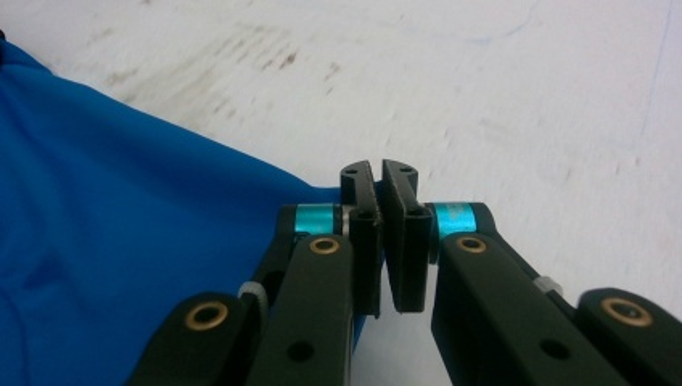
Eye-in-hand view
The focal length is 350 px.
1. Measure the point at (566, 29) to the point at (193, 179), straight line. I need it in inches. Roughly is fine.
Around 9 in.
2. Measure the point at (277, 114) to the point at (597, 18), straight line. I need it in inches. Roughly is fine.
Around 8 in.
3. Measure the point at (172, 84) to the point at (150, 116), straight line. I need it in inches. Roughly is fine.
Around 2 in.
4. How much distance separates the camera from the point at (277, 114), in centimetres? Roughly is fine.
Somewhere near 19 cm.
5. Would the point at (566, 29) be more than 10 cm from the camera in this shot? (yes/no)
Yes
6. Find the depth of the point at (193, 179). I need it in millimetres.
Roughly 157 mm.
